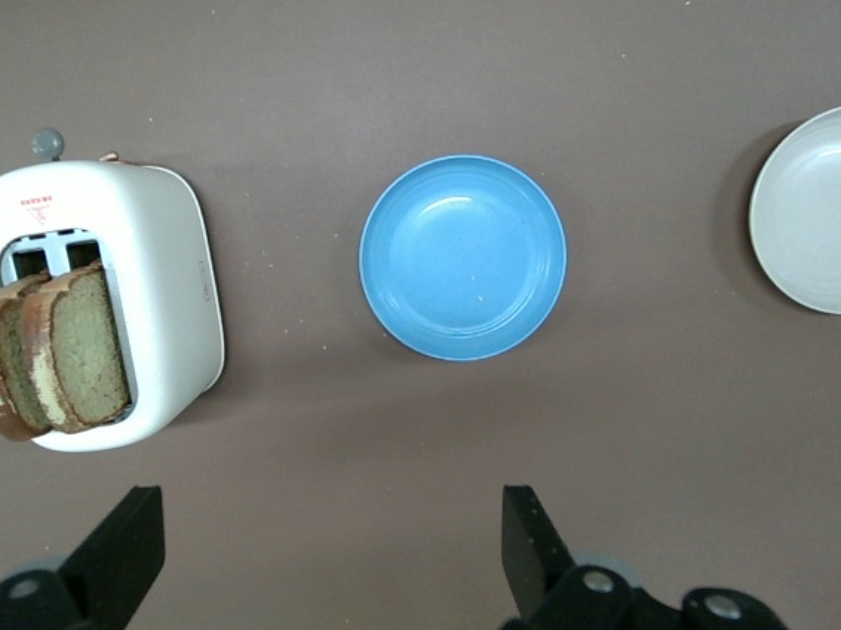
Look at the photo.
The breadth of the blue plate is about 8 in.
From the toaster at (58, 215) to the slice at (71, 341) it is 4 in.
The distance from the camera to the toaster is 17 in.
